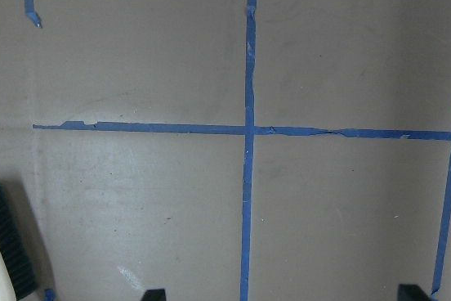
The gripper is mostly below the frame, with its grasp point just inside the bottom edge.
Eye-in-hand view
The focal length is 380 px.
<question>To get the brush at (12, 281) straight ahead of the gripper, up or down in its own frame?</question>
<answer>It's down.</answer>
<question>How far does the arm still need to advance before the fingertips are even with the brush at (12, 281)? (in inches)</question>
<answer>About 10.9 inches along the axis.</answer>
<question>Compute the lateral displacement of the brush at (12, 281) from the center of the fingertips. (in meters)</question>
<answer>I'd say 0.296 meters left.</answer>
